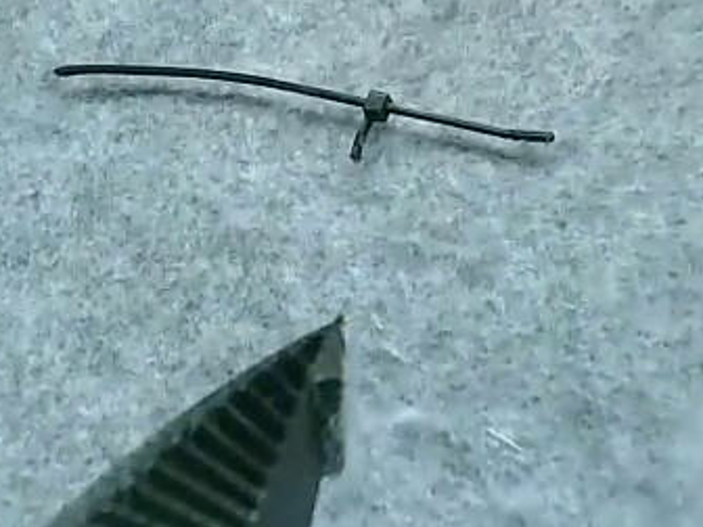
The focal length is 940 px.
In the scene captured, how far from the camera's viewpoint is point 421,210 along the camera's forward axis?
0.176 meters

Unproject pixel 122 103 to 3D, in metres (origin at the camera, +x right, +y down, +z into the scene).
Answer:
(-0.050, -0.035, 0.205)

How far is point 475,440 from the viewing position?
0.161 meters

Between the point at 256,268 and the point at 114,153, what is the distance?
0.044 metres

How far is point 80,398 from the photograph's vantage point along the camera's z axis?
188 mm

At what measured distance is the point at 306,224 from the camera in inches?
7.20

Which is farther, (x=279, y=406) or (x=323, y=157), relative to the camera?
(x=323, y=157)

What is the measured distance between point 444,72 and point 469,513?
3.25 inches

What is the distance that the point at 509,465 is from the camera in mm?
159

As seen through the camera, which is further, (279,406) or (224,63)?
(224,63)

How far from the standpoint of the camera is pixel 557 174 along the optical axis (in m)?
0.170

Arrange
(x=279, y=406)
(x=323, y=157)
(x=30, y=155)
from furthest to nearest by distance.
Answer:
(x=30, y=155) → (x=323, y=157) → (x=279, y=406)

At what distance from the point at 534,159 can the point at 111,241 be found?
8.8 cm

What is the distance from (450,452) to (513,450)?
0.011 metres

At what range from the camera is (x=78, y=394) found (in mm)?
188

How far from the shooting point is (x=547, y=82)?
0.176 m

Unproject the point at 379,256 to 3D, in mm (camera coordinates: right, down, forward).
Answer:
(5, -1, 176)
